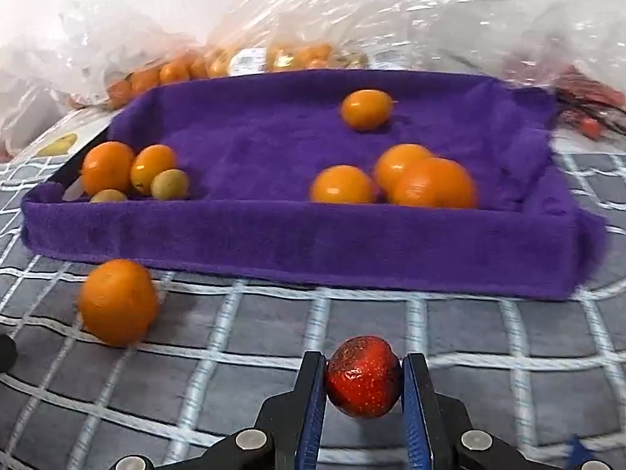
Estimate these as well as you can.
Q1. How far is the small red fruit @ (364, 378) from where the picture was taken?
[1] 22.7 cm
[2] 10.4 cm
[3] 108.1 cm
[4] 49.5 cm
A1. [2]

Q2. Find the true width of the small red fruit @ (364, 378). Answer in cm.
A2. 2.1 cm

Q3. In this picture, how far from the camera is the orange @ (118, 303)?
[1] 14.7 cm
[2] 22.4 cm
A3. [1]

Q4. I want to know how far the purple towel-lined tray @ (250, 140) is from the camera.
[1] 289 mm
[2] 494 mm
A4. [1]

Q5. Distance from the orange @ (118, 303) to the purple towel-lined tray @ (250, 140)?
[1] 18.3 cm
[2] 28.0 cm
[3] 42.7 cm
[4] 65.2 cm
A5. [1]

